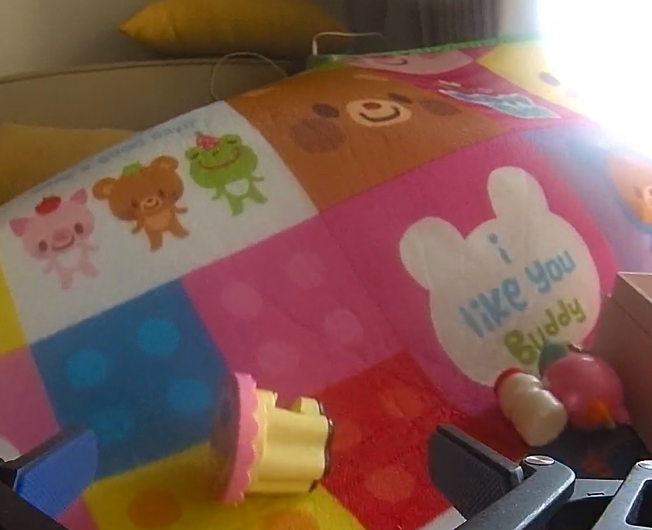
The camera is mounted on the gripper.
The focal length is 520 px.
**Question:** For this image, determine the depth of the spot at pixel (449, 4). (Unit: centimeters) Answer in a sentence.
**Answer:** Seen from the camera, the spot at pixel (449, 4) lies at a depth of 72.9 centimeters.

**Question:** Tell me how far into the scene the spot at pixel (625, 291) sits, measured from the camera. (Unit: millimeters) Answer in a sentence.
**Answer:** Seen from the camera, the spot at pixel (625, 291) lies at a depth of 278 millimeters.

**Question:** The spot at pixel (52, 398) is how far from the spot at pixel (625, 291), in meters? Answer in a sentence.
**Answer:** The Euclidean distance from the spot at pixel (625, 291) to the spot at pixel (52, 398) measures 0.333 meters.

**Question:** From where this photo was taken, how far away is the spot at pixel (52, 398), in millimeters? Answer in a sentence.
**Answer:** In this image, the depth of the spot at pixel (52, 398) is roughly 244 millimeters.

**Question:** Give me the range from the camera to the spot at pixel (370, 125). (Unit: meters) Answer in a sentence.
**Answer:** Relative to the camera, the spot at pixel (370, 125) sits at a depth of 0.382 meters.

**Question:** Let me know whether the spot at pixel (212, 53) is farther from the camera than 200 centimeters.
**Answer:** No.

